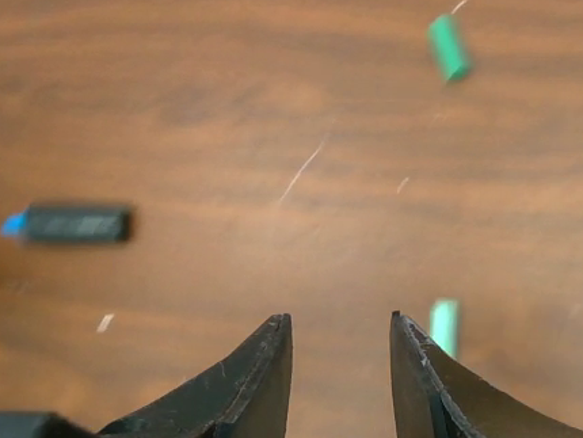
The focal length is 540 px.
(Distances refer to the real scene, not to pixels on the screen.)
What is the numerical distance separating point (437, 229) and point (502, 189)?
38 mm

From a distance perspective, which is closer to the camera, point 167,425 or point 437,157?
point 167,425

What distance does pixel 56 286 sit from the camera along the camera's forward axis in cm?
36.6

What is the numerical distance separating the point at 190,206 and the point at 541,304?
0.207 meters

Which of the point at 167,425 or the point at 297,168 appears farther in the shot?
the point at 297,168

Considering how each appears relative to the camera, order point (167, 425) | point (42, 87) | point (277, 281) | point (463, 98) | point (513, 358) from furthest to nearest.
point (42, 87)
point (277, 281)
point (463, 98)
point (513, 358)
point (167, 425)

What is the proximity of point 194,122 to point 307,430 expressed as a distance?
0.637 ft

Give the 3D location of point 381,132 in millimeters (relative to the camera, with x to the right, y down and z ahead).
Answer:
(49, -47, 290)

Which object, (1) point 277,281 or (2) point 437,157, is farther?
(1) point 277,281

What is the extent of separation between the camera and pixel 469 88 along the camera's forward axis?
27.5 centimetres

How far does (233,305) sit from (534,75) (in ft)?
0.671

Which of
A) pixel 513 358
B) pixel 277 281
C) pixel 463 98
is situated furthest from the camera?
pixel 277 281

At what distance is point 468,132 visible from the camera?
0.272 metres

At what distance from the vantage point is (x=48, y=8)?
397mm

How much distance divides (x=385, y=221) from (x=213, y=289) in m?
0.110

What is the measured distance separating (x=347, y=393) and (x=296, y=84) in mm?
176

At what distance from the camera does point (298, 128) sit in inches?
12.21

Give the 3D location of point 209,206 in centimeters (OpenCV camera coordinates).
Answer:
(-4.8, -0.7, 32.7)

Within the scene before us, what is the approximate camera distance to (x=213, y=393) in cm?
8.8

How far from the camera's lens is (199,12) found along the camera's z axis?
346 mm

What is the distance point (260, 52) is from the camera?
32.6cm

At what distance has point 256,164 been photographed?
31.8cm

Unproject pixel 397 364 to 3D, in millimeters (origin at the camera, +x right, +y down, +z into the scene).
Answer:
(25, 34, 122)
